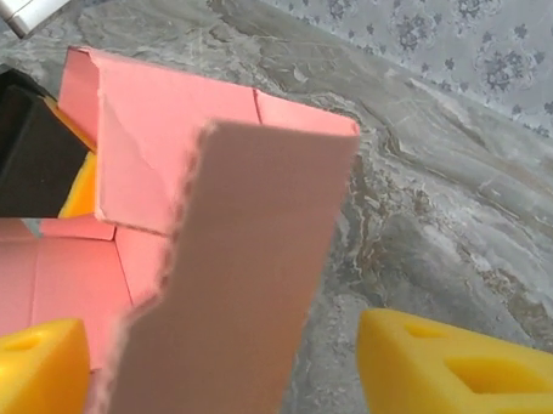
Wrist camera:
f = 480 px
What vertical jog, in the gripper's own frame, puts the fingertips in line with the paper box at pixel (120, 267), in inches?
It's 3.1 in down.
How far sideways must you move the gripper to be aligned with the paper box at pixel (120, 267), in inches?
Estimate: 1.9 in to the left.
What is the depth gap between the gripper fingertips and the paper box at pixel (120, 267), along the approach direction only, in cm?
12.1 cm ahead.
